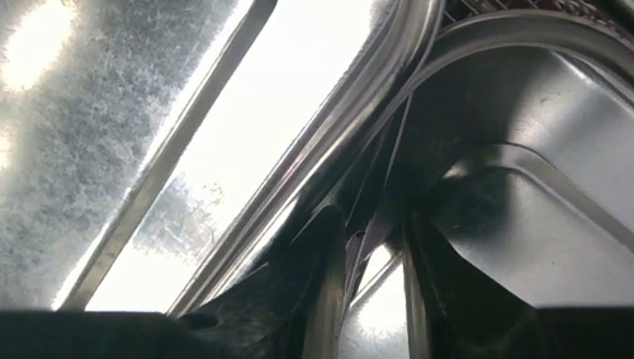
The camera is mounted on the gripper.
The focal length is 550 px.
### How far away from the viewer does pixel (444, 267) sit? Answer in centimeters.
Around 9.8 centimeters

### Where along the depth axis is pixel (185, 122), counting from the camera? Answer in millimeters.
Around 150 millimeters

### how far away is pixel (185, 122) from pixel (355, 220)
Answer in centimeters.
Around 5.2 centimeters

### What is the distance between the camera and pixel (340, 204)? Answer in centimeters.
Around 13.3 centimeters

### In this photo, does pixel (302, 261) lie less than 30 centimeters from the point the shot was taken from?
Yes

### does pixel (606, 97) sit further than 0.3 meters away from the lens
No

